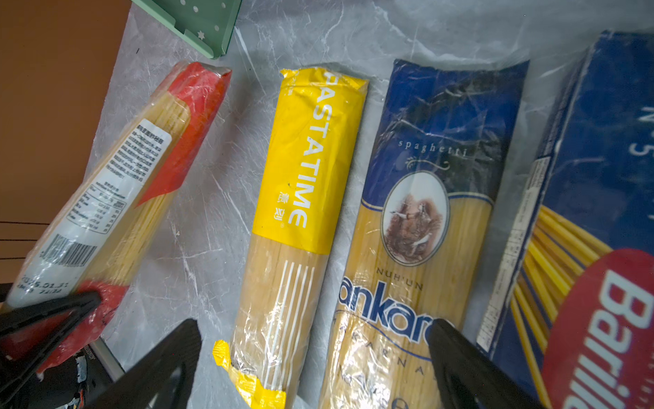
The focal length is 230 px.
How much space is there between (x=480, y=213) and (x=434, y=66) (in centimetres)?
11.4

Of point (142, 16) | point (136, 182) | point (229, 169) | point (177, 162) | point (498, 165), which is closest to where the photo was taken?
point (498, 165)

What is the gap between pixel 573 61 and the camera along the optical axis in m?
0.147

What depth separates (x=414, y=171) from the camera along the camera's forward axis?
15.3 centimetres

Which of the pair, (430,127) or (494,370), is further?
(430,127)

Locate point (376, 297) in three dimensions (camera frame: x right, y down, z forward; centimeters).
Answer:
(3.1, 5.5, 15.1)

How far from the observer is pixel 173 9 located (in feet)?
0.816

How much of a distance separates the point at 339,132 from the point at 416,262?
10.8cm

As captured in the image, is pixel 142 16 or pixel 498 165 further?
pixel 142 16

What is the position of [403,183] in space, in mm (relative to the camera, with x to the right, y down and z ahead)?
(49, -13, 154)

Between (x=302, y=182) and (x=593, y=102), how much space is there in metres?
0.166

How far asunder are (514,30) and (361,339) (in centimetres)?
21.9

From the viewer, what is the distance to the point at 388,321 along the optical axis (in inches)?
5.83

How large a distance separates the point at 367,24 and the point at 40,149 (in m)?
0.683

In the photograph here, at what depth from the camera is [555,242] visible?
0.113 m

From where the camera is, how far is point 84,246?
182 millimetres

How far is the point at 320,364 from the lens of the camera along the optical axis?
0.642ft

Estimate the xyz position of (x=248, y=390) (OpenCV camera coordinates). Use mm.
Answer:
(-62, 135, 184)

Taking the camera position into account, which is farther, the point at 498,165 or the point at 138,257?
the point at 138,257

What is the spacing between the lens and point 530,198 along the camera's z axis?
12.6cm

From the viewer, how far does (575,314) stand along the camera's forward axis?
0.342 feet

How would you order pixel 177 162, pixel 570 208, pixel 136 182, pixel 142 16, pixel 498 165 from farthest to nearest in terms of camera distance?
pixel 142 16 → pixel 177 162 → pixel 136 182 → pixel 498 165 → pixel 570 208

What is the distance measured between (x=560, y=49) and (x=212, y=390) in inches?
15.40
